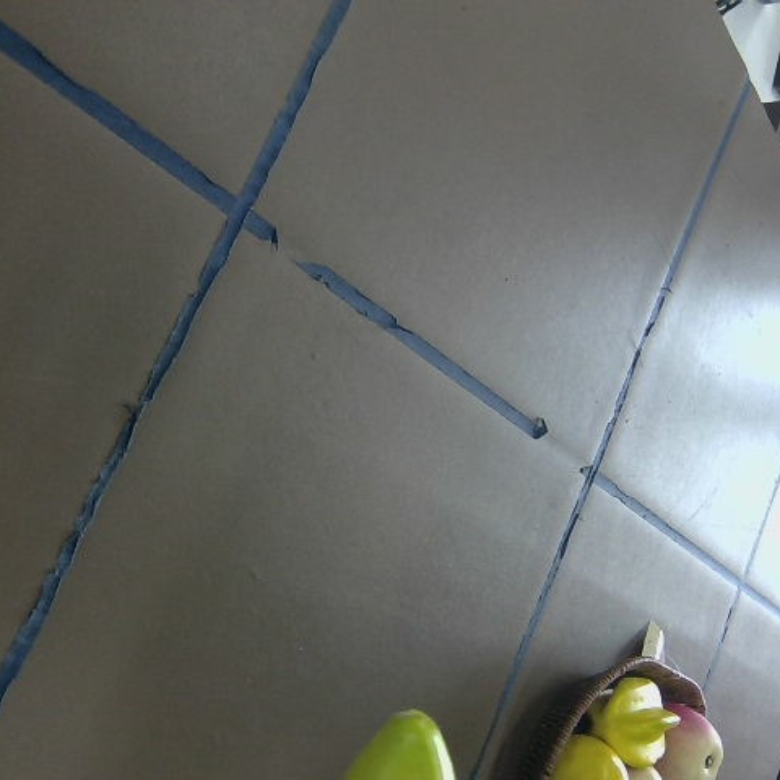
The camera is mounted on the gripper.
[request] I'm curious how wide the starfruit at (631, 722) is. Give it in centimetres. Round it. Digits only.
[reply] 6
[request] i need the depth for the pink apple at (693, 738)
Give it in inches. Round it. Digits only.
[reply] 27
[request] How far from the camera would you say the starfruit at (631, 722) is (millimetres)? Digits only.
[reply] 625
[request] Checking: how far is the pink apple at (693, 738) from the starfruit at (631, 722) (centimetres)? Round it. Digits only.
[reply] 12
